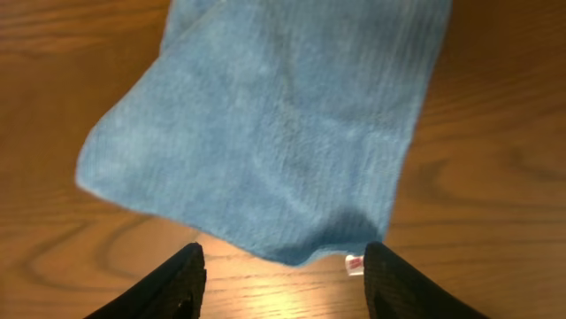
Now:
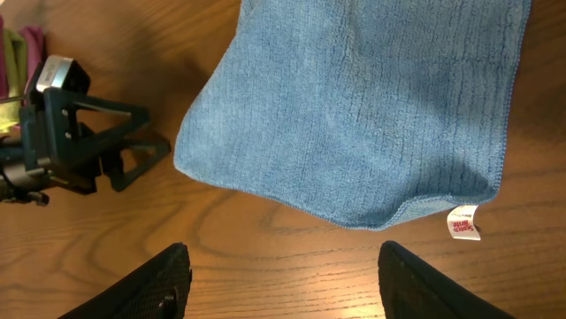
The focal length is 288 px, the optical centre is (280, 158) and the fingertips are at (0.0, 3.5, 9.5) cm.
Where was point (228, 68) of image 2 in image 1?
[150, 90]
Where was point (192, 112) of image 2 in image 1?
[102, 127]
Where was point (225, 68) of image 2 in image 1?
[147, 89]
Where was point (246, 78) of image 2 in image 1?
[171, 103]
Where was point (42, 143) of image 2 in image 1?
out of view
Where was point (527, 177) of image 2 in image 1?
[402, 227]
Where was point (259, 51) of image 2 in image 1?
[188, 79]
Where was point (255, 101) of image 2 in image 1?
[180, 128]
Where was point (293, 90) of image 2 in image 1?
[222, 125]
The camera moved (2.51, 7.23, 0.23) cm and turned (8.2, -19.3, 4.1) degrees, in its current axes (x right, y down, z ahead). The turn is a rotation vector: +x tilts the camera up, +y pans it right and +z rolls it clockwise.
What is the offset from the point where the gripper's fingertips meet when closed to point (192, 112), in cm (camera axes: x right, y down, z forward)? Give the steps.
Same point in image 1: (102, 127)
Lens distortion: small
Without the rotation = (102, 127) rotated by (-8.2, 19.3, -4.1) degrees = (217, 178)
Parallax in y = 178 - 112 = 66 px
Pixels from centre = 178 - 158 = 20 px
Depth = (focal length · move down - pixels from centre · move ahead) / parallax = (288 · 7.23 - 20 · 0.23) / 66 = (2082.24 - 4.6) / 66 = 2077.64 / 66 = 31.5 cm
Right of the camera = (x - centre x) · depth / focal length = (192 - 280) · 31.5 / 288 = -9.6 cm
Down from the camera = (y - centre y) · depth / focal length = (112 - 158) · 31.5 / 288 = -5.0 cm
From the fingertips = (right, down, depth) - fingertips = (-9.6, -5.0, 31.5) - (0.0, 3.5, 9.5) = (-9.6, -8.5, 22.0) cm
Between the fingers? no
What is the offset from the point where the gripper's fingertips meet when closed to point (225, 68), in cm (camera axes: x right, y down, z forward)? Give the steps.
Same point in image 1: (147, 89)
Lens distortion: small
Without the rotation = (147, 89) rotated by (-8.2, 19.3, -4.1) degrees = (251, 141)
Parallax in y = 141 - 68 = 73 px
Pixels from centre = 141 - 158 = -17 px
Depth = (focal length · move down - pixels from centre · move ahead) / parallax = (288 · 7.23 - (-17) · 0.23) / 73 = (2082.24 - (-3.91)) / 73 = 2086.15 / 73 = 28.6 cm
Right of the camera = (x - centre x) · depth / focal length = (225 - 280) · 28.6 / 288 = -5.5 cm
Down from the camera = (y - centre y) · depth / focal length = (68 - 158) · 28.6 / 288 = -8.9 cm
From the fingertips = (right, down, depth) - fingertips = (-5.5, -8.9, 28.6) - (0.0, 3.5, 9.5) = (-5.5, -12.4, 19.1) cm
Between the fingers? no
